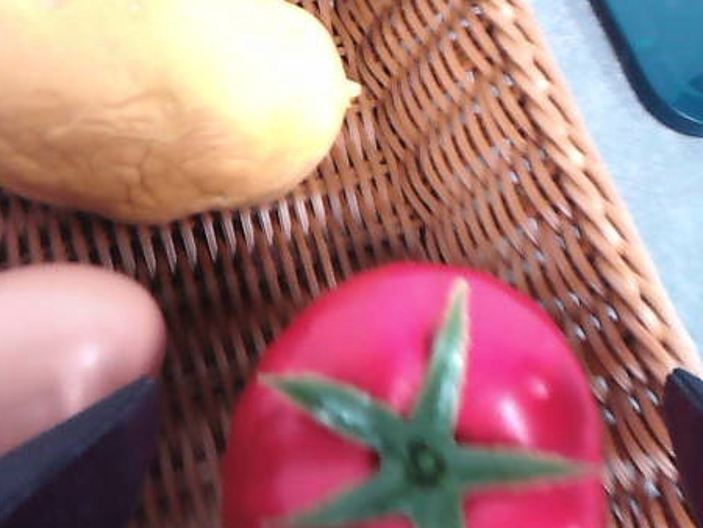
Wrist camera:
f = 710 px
I need to know: is the tomato @ (419, 447) over 20 centimetres from the camera? Answer yes or no. -> no
What's the distance to the surface at (474, 430) from the camera position? [centimeters] -> 12.7 centimetres
How much deeper does the surface at (570, 288) sit in the image than the surface at (486, 306)? [centimeters] -> 3.1 centimetres
how far between the tomato @ (419, 447) and the surface at (255, 292)
[centimeters] -> 8.9 centimetres
What's nearer the camera in this picture, the surface at (255, 292) or the surface at (296, 78)? -> the surface at (296, 78)
